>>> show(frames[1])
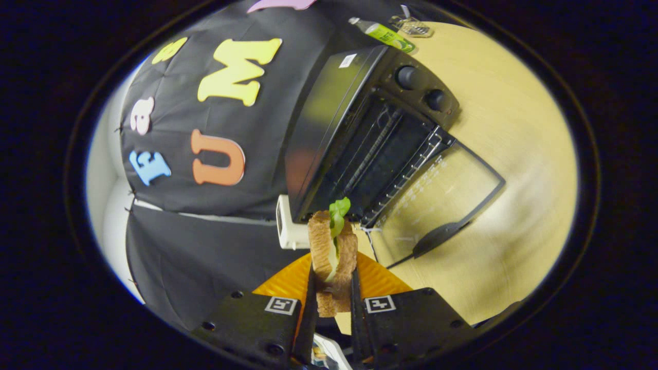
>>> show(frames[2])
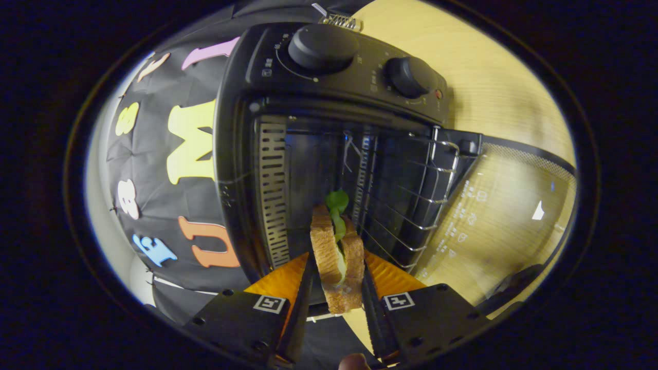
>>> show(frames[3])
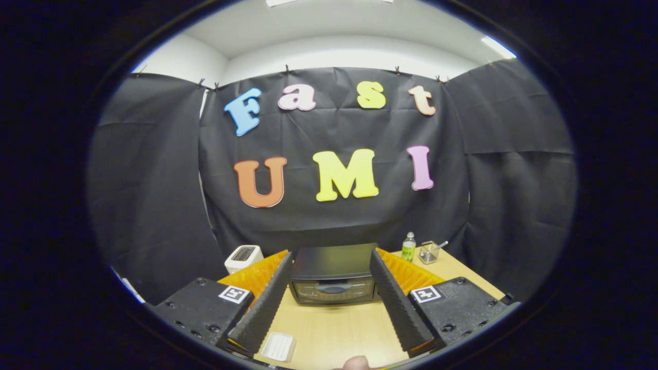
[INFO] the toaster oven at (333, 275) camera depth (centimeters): 44.0
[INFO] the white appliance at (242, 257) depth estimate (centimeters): 58.7
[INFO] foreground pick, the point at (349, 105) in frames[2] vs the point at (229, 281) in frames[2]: point at (349, 105) in frames[2]
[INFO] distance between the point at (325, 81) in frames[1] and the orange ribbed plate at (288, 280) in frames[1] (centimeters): 31.4
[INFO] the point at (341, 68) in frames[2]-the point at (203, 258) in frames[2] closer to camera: point at (341, 68) in frames[2]
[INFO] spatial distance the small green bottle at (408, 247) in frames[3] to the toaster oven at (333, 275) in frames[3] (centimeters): 38.2
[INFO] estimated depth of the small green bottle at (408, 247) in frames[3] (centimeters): 63.9
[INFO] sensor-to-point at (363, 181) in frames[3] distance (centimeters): 95.6
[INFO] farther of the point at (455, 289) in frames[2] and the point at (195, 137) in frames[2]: point at (195, 137) in frames[2]
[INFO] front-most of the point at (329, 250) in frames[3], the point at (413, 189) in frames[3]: point at (329, 250) in frames[3]
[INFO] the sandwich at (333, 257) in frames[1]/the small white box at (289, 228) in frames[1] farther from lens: small white box
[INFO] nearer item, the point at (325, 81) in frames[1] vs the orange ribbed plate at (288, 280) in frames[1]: orange ribbed plate at (288, 280) in frames[1]
